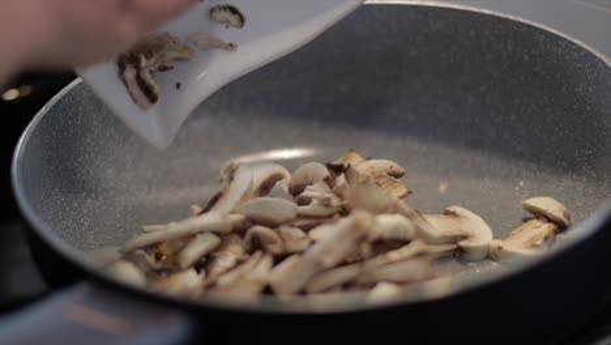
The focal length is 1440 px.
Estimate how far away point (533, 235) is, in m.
0.613
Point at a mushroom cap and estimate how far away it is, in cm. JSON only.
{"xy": [470, 231], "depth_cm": 61.4}
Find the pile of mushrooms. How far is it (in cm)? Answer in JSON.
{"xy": [317, 233], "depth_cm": 57.2}
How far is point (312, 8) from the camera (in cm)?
65.3
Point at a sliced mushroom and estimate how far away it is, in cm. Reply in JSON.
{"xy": [182, 230], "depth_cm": 58.2}
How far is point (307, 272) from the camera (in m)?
0.526
